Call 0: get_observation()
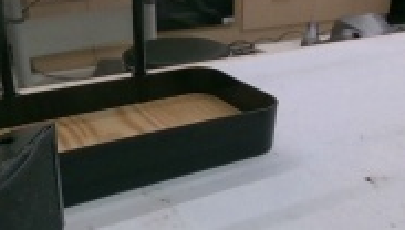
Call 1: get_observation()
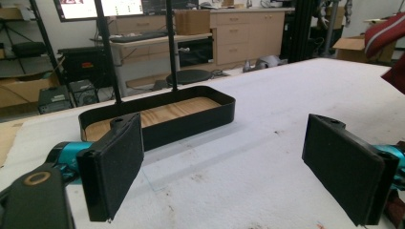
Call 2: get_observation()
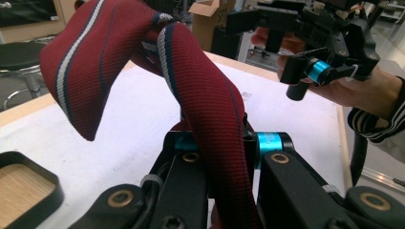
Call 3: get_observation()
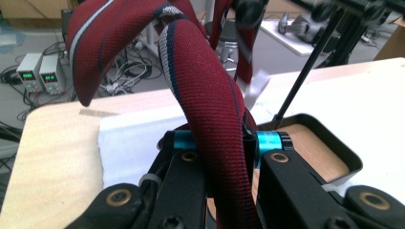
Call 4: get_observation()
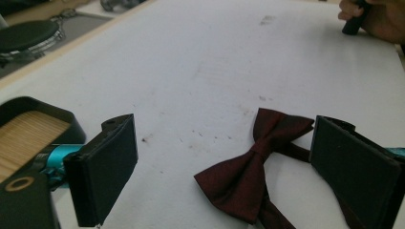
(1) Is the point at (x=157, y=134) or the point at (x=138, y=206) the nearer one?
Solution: point at (x=138, y=206)
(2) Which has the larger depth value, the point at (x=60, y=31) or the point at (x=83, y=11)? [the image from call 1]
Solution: point at (x=60, y=31)
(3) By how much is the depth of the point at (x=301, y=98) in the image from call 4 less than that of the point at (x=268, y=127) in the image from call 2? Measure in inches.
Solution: 6.1
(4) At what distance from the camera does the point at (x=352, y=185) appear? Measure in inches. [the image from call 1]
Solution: 2.5
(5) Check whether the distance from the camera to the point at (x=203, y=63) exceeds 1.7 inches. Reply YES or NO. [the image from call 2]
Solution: YES
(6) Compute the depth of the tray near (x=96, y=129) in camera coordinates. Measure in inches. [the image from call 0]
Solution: 12.2
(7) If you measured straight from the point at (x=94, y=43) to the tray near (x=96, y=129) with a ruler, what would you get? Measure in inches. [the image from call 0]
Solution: 67.7
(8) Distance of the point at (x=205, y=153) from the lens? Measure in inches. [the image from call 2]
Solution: 2.9
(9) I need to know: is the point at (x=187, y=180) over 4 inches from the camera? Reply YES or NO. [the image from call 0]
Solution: YES
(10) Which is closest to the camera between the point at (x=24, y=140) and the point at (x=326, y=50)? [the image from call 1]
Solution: point at (x=24, y=140)
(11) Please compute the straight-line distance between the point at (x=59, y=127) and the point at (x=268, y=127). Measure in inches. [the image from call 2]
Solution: 14.5
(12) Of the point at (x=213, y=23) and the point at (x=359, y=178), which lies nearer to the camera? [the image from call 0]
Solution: point at (x=359, y=178)
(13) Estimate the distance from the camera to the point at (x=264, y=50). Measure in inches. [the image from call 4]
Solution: 13.0
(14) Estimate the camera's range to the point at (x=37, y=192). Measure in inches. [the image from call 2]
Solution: 9.4
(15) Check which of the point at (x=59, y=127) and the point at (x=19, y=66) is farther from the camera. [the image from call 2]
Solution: point at (x=19, y=66)
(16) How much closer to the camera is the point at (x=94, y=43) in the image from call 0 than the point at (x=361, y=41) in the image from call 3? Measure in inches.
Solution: 27.5
